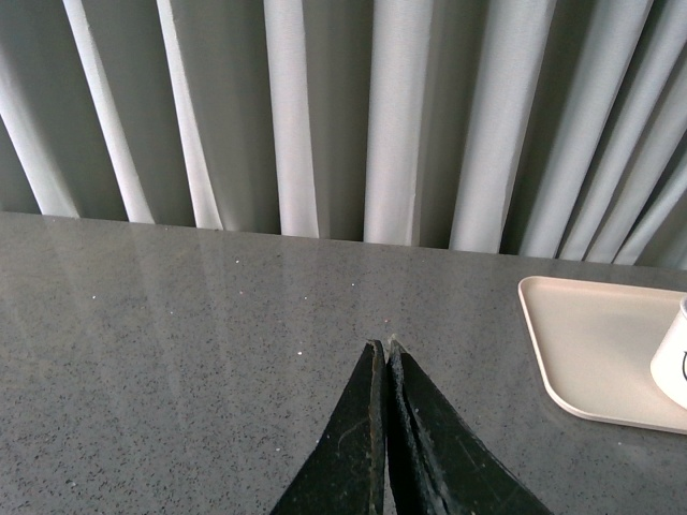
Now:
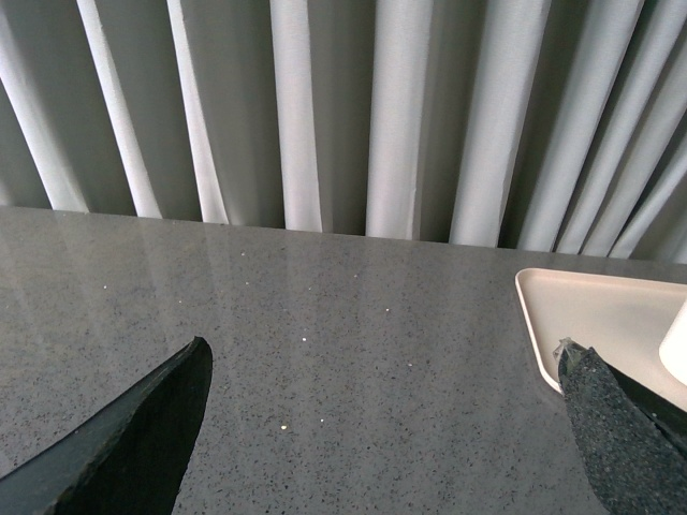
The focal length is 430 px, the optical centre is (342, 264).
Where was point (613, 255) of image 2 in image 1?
[618, 262]
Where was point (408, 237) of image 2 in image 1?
[407, 243]
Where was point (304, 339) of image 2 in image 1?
[299, 353]
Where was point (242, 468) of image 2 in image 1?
[233, 495]
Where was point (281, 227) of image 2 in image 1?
[277, 233]
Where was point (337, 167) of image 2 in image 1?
[334, 172]
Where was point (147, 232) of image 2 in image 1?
[139, 238]
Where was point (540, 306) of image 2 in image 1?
[544, 316]
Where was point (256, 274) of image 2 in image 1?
[250, 282]
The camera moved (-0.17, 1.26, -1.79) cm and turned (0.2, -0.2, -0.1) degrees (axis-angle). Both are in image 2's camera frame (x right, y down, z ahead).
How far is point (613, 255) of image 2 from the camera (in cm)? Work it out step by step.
Match in image 1: (618, 262)
Lens distortion: small
Without the rotation = (618, 262) rotated by (-0.2, 0.2, 0.1) degrees = (620, 264)
Disparity in y = 264 - 255 = 9 px, too small to triangulate
Estimated depth ≈ 63.5 cm
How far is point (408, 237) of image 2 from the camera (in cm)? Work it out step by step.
Match in image 1: (407, 243)
Lens distortion: small
Without the rotation = (407, 243) rotated by (-0.2, 0.2, 0.1) degrees = (409, 245)
Disparity in y = 245 - 237 = 8 px, too small to triangulate
Estimated depth ≈ 66.3 cm
